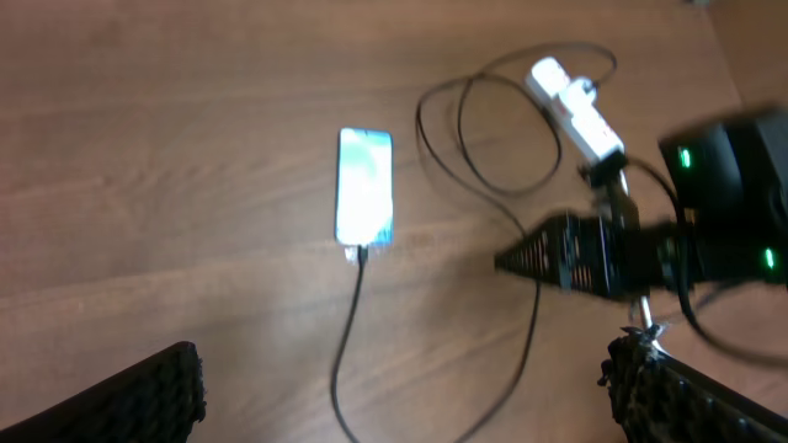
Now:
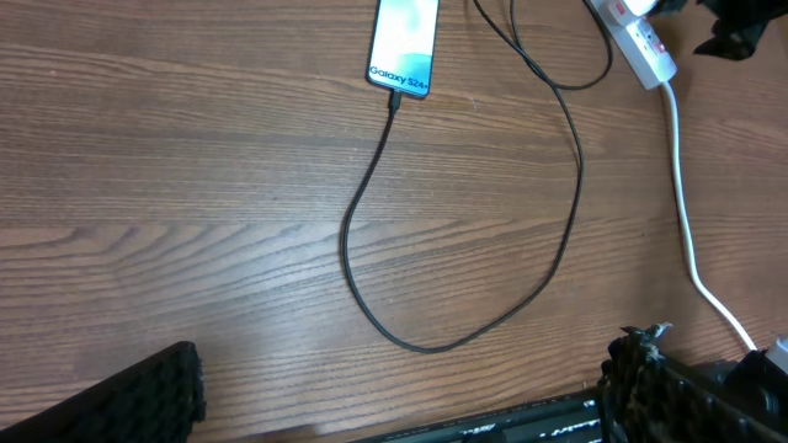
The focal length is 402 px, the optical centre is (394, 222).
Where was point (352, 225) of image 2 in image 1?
[340, 377]
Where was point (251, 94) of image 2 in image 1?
[240, 280]
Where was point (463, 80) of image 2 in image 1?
[423, 214]
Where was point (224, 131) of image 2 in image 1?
[223, 319]
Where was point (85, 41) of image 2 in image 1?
[101, 270]
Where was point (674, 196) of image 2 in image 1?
hidden
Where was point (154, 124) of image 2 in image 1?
[166, 329]
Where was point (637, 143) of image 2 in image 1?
hidden
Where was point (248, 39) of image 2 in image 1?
[230, 231]
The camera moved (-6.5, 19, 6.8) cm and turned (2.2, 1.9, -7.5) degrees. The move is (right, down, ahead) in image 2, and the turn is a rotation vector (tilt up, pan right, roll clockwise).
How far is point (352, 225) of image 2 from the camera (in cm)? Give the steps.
Same point in image 1: (340, 377)
Lens distortion: small
Without the rotation = (340, 377) rotated by (-2.2, -1.9, 7.5) degrees = (304, 386)
Parallax in y = 386 − 225 = 161 px
Pixels from centre = 386 − 222 = 164 px
Depth = (focal length × move down − pixels from centre × move ahead) / parallax = (402 × 19 − 164 × 6.8) / 161 = (7638 − 1115.2) / 161 = 6522.8 / 161 = 40.5 cm
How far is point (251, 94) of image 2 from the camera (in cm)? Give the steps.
Same point in image 1: (240, 280)
Lens distortion: small
Without the rotation = (240, 280) rotated by (-2.2, -1.9, 7.5) degrees = (216, 275)
Parallax in y = 275 − 94 = 181 px
Pixels from centre = 275 − 222 = 53 px
Depth = (focal length × move down − pixels from centre × move ahead) / parallax = (402 × 19 − 53 × 6.8) / 181 = (7638 − 360.4) / 181 = 7277.6 / 181 = 40.2 cm
